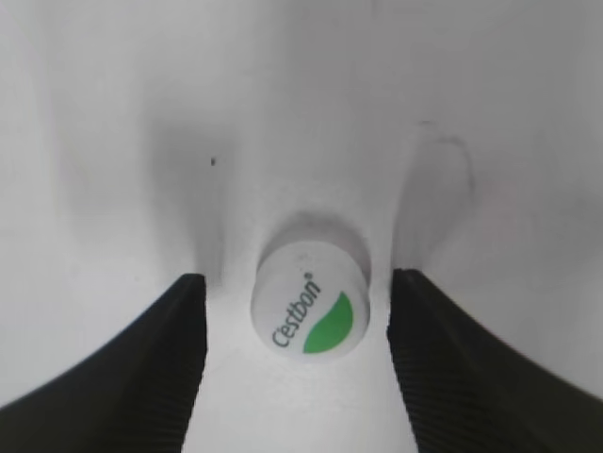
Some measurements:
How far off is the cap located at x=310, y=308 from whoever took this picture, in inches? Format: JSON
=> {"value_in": 4.4}
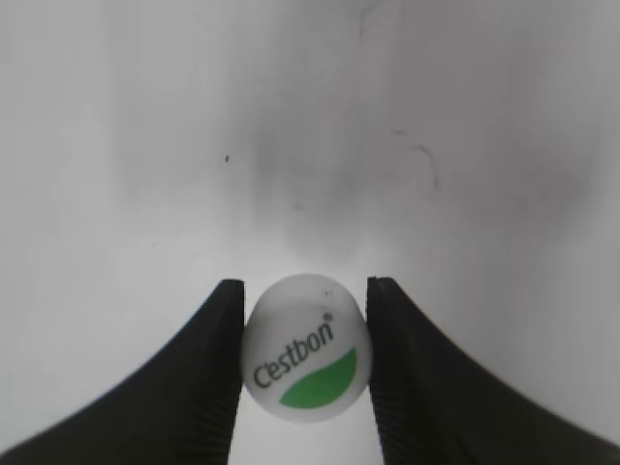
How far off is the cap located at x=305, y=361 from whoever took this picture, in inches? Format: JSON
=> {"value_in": 4.1}
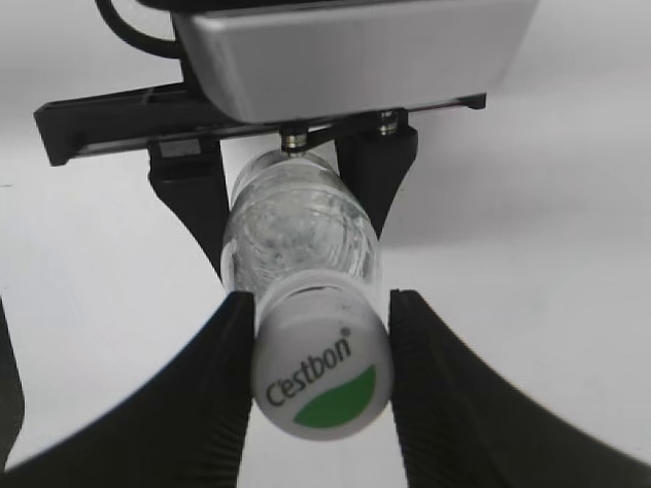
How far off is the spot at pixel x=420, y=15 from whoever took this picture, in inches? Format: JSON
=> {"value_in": 3.9}
